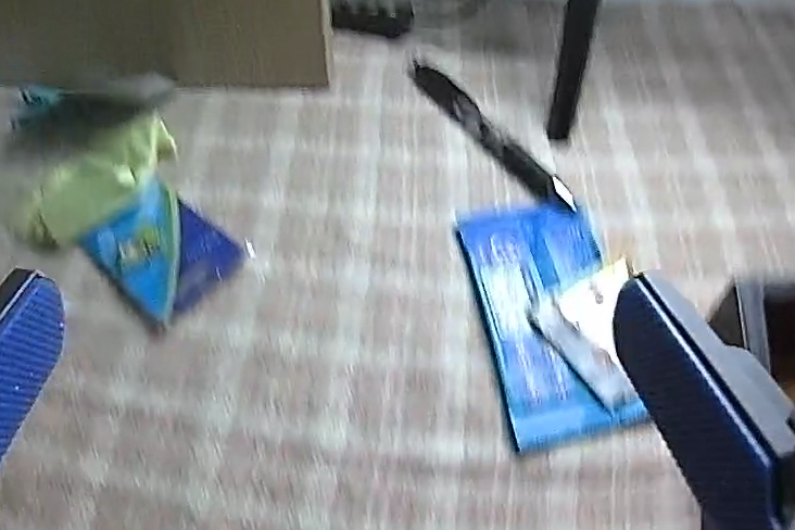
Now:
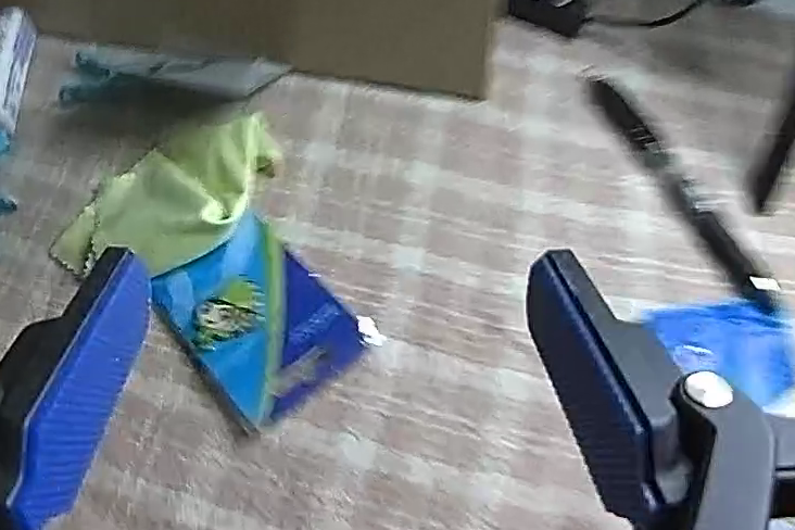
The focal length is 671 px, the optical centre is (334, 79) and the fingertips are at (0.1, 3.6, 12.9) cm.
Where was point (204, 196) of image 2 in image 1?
[120, 172]
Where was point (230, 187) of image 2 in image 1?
[139, 162]
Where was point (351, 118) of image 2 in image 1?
[228, 113]
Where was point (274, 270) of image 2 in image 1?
[173, 219]
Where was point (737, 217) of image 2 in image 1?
[537, 148]
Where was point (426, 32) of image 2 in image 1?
[277, 43]
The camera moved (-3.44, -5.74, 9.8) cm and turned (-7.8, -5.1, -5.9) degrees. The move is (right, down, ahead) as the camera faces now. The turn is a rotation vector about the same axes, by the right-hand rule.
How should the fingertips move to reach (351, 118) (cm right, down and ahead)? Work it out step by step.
Match in image 1: (228, 113)
Lens distortion: small
Without the rotation = (228, 113) rotated by (7.8, 5.1, 5.9) degrees = (290, 14)
Shift in y = 14 - 118 = -104 px
Pixels from centre = 14 - 79 = -65 px
Depth = (focal length * move down - pixels from centre * move ahead) / shift = (671 * (-5.74) - (-65) * 9.8) / (-104) = (-3851.54 - (-637)) / (-104) = -3214.54 / (-104) = 30.9 cm
Right of the camera = (x - centre x) * depth / focal length = (351 - 334) * 30.9 / 671 = 0.8 cm
Down from the camera = (y - centre y) * depth / focal length = (118 - 79) * 30.9 / 671 = 1.8 cm
From the fingertips = (right, down, depth) - fingertips = (0.8, 1.8, 30.9) - (0.1, 3.6, 12.9) = (0.7, -1.8, 18.0) cm
Between the fingers? no
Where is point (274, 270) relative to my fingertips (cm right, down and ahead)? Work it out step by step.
Match in image 1: (173, 219)
Lens distortion: small
Without the rotation = (173, 219) rotated by (7.8, 5.1, 5.9) degrees = (229, 111)
Shift in y = 111 - 270 = -159 px
Pixels from centre = 111 - 79 = 32 px
Depth = (focal length * move down - pixels from centre * move ahead) / shift = (671 * (-5.74) - 32 * 9.8) / (-159) = (-3851.54 - 313.6) / (-159) = -4165.14 / (-159) = 26.2 cm
Right of the camera ~ -2.4 cm
Down from the camera ~ 7.7 cm
From the fingertips = (right, down, depth) - fingertips = (-2.4, 7.7, 26.2) - (0.1, 3.6, 12.9) = (-2.5, 4.1, 13.3) cm
Between the fingers? no
